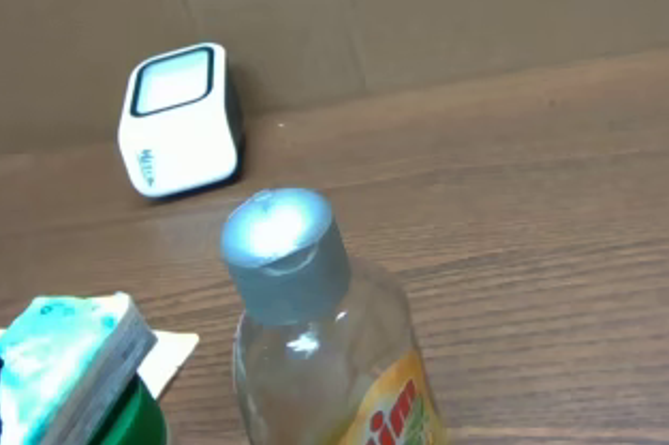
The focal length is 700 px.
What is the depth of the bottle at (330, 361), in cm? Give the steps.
True size ≈ 5.3 cm
Edges: (236, 390), (414, 336)
Size in the image = √((414 − 236)² + (390 − 336)²) = 186 px
Depth = focal length × true size ÷ size in the image = 700 × 5.3 ÷ 186 = 19.9 cm
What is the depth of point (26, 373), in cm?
23.7
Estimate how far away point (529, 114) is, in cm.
54.2
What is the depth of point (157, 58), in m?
0.62
